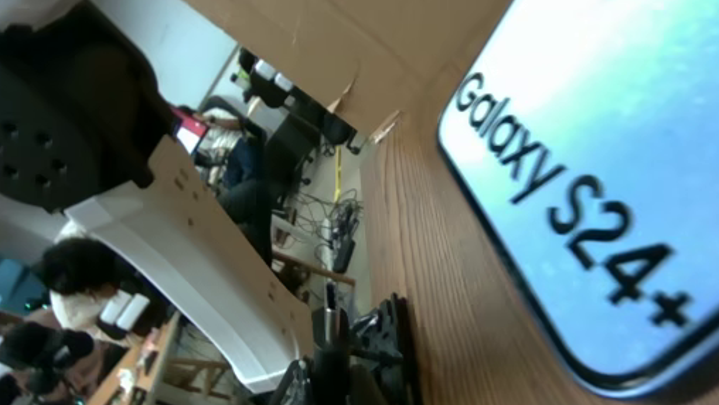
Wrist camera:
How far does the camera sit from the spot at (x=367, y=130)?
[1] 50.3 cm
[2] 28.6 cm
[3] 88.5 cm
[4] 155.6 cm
3
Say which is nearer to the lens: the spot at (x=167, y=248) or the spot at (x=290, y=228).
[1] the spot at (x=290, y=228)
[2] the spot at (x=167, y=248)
2
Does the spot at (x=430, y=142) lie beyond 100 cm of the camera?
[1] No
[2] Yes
1
